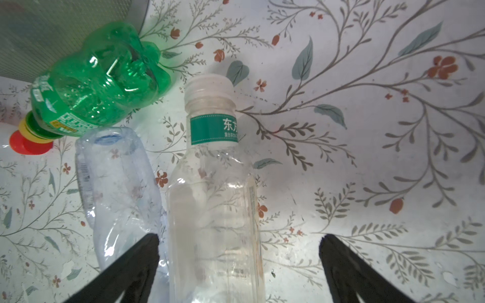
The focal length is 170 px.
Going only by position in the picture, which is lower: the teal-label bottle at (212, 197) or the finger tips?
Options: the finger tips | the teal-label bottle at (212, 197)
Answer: the finger tips
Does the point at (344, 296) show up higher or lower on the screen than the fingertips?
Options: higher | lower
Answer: lower
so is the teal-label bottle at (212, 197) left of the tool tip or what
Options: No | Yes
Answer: Yes
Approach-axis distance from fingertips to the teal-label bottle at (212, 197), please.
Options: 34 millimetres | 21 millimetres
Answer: 21 millimetres
